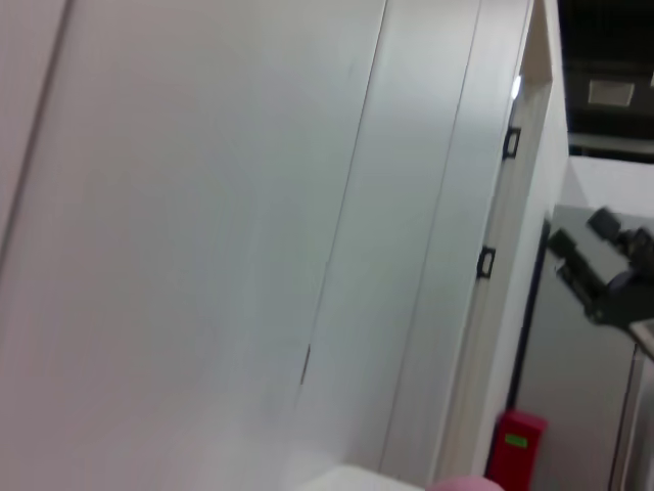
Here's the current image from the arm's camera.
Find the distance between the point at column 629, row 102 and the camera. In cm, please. 181 cm.
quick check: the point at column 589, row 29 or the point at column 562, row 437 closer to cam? The point at column 562, row 437.
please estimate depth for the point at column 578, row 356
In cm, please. 91 cm.
